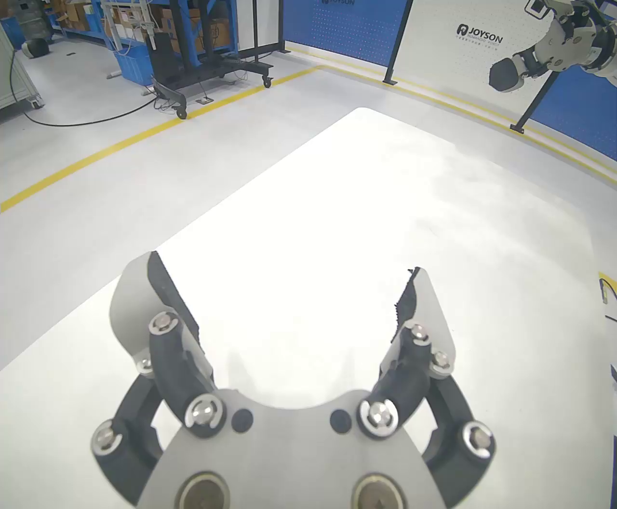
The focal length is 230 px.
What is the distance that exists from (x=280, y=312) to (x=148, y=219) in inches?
45.73

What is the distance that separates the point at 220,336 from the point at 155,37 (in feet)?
7.735

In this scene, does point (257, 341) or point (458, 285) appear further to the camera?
point (458, 285)

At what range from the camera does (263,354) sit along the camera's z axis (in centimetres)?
23.5

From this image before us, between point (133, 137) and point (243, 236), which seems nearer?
point (243, 236)

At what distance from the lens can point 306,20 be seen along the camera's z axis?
2.599 m

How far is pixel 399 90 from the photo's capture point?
2482 millimetres

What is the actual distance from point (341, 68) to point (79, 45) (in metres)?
3.760

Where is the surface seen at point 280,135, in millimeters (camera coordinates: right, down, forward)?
(-107, -914, 1690)

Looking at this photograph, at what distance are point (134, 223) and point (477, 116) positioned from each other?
3.210m

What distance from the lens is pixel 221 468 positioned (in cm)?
4.9

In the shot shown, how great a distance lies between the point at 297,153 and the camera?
1.480 feet

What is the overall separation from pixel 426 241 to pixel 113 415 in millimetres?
432

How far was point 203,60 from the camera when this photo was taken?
205.5cm

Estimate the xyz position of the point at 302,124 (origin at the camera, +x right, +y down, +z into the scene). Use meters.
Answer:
(0.061, -1.070, 1.810)

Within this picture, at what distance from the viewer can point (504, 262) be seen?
34.6 cm

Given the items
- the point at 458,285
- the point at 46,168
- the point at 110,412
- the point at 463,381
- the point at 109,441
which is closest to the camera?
the point at 109,441

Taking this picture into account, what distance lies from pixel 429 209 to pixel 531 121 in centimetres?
291.9

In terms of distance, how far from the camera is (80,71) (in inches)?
90.15

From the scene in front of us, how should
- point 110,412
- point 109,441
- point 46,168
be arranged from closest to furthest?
point 109,441 → point 110,412 → point 46,168

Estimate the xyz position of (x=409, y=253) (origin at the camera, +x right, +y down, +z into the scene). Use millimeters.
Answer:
(168, -7, 336)

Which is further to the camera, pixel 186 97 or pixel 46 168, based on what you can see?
pixel 186 97

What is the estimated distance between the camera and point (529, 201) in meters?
0.451
